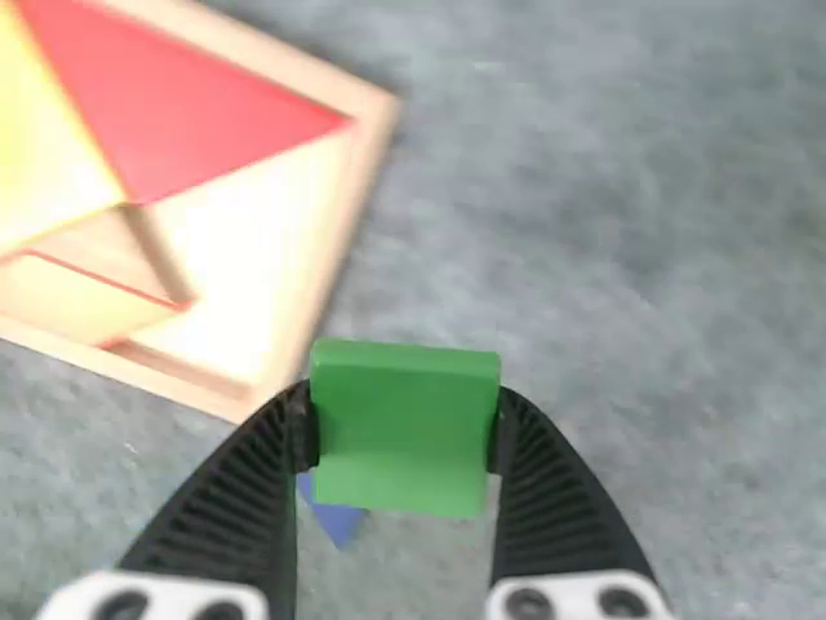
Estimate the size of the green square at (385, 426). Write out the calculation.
Physical size ≈ 3.5 cm
Endpoints: (318, 421), (490, 436)
Size in pixels = √((490 − 318)² + (436 − 421)²) = 173 px
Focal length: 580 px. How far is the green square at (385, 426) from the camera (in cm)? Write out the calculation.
Distance from the camera = focal length × physical size ÷ size in pixels = 580 × 3.5 ÷ 173 = 11.7 cm
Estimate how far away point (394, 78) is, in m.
0.170
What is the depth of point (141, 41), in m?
0.160
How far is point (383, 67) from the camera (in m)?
0.169
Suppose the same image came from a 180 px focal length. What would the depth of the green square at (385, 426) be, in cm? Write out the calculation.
Distance from the camera = focal length × physical size ÷ size in pixels = 180 × 3.5 ÷ 173 = 3.6 cm
